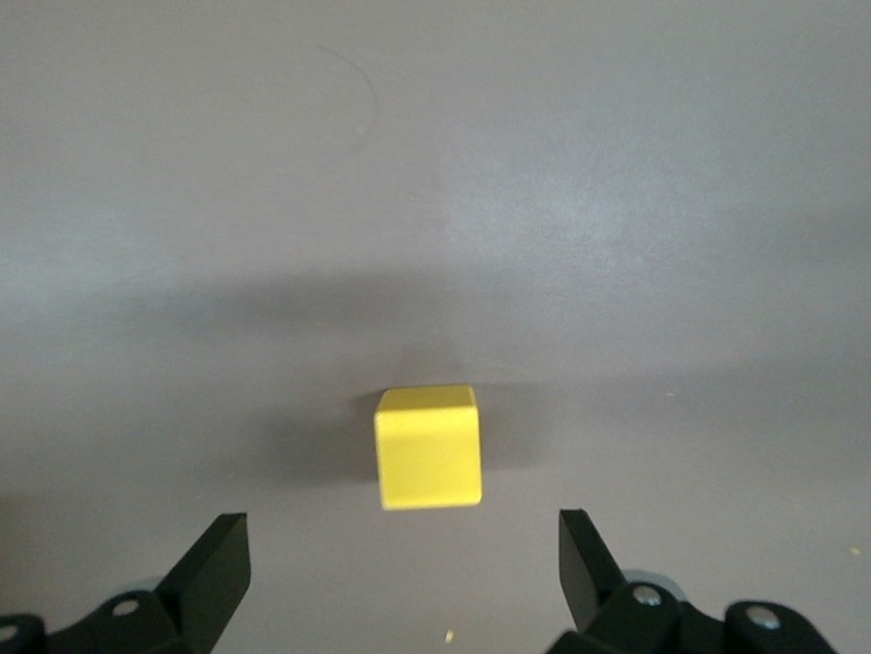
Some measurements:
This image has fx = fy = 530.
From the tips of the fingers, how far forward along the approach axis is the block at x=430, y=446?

The block at x=430, y=446 is 89 millimetres ahead.

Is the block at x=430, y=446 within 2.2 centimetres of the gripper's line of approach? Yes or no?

yes

